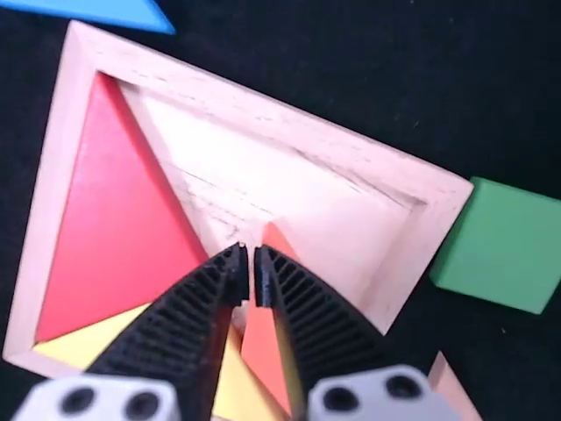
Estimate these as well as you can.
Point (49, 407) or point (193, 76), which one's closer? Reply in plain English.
Point (49, 407) is the nearer one.
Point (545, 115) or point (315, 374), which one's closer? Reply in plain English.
Point (315, 374) is the nearer one.
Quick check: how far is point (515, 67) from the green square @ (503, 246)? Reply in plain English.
It's about 2.1in.
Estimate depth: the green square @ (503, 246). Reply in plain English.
The camera is 4.7in from the green square @ (503, 246).
